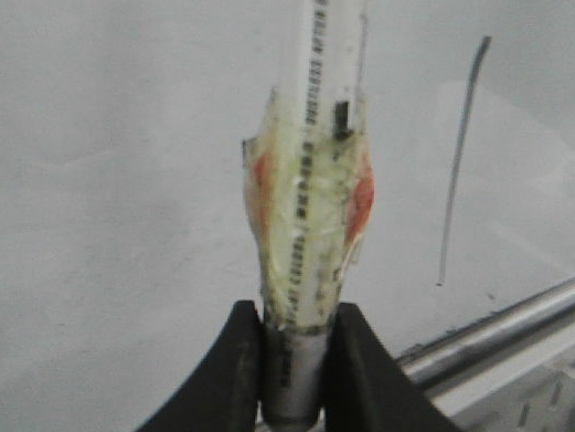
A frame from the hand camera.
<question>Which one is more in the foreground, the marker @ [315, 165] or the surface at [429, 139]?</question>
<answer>marker @ [315, 165]</answer>
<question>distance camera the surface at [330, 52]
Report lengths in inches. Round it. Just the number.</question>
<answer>4</answer>
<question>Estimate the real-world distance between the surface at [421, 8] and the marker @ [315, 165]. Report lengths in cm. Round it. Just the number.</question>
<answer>11</answer>
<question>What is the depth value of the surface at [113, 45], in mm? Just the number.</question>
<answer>130</answer>
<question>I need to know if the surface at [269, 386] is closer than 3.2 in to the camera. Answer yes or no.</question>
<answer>No.</answer>
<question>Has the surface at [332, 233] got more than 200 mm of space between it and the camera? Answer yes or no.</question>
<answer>No.</answer>
